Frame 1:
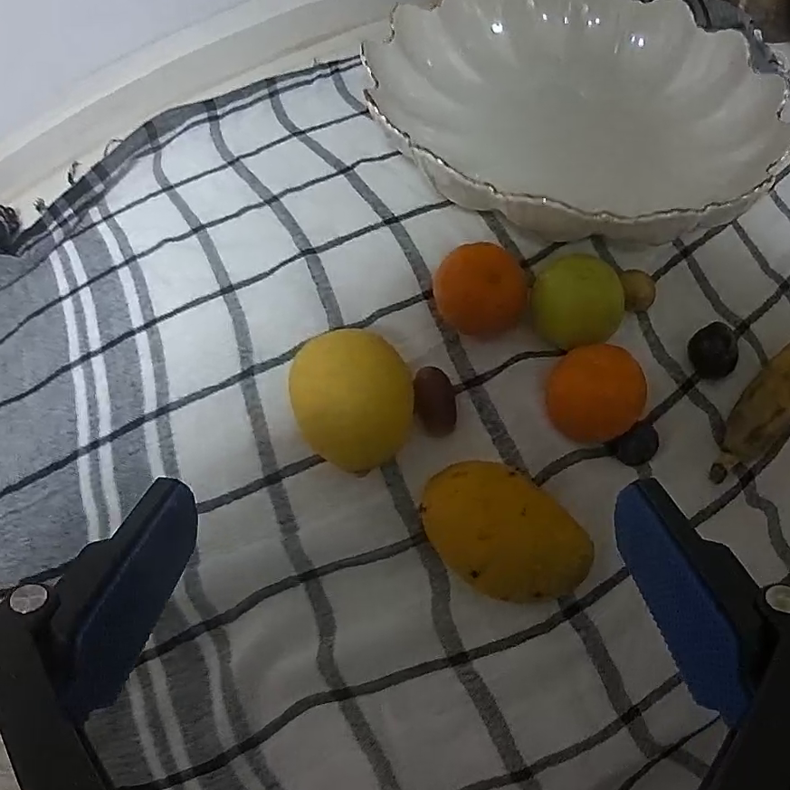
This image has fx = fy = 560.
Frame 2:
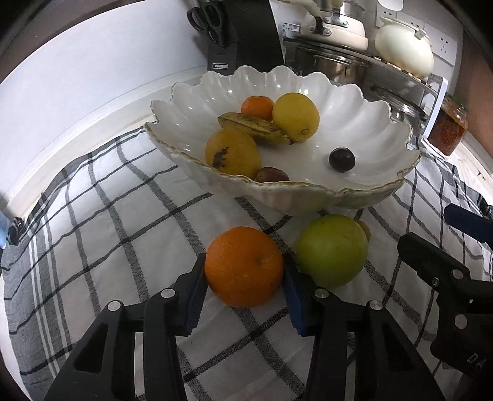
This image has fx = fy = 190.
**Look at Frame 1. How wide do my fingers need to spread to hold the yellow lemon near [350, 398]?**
54 millimeters, roughly.

